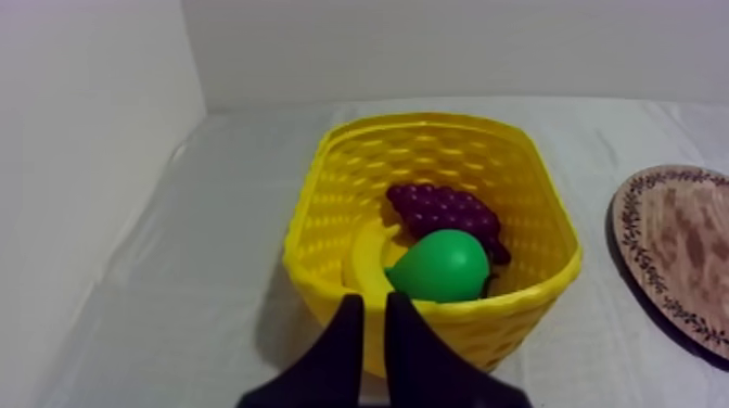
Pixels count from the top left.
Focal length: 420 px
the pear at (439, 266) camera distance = 0.30 meters.
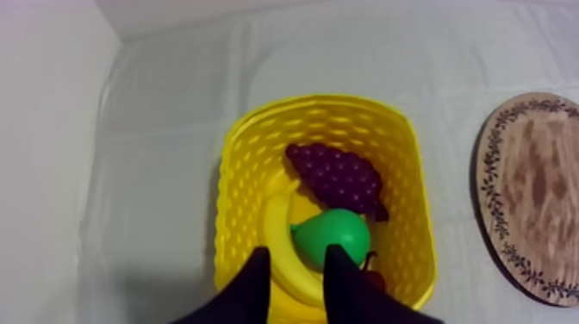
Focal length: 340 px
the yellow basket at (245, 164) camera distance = 0.34 meters.
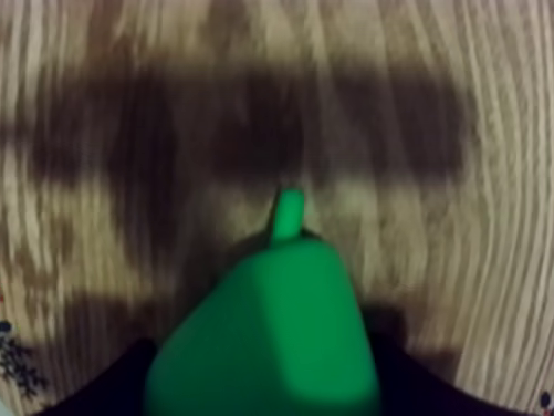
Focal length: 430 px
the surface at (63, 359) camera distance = 0.15 meters.
